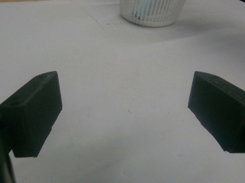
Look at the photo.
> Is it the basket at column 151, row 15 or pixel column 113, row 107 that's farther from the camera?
From the camera's viewpoint, the farther of the basket at column 151, row 15 and pixel column 113, row 107 is the basket at column 151, row 15.
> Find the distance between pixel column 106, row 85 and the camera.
In camera coordinates, pixel column 106, row 85 has a depth of 0.195 m.
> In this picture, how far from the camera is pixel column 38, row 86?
The distance from the camera to pixel column 38, row 86 is 0.078 m.
